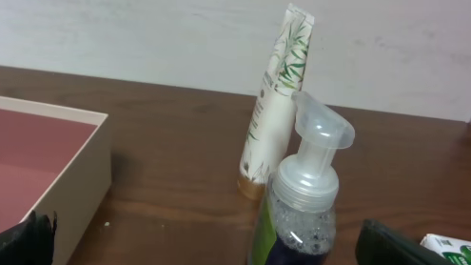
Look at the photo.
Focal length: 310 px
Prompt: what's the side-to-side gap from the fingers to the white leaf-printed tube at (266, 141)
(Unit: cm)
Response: 6.4 cm to the right.

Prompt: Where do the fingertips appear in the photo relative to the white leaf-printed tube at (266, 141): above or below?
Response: Below.

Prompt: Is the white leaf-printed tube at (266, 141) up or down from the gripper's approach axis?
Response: Down.

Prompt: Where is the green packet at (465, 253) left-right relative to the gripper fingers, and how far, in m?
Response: 0.242 m to the right.

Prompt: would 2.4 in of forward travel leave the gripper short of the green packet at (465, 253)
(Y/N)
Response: Y.

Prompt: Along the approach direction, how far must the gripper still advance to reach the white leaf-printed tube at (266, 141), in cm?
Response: 21.3 cm.

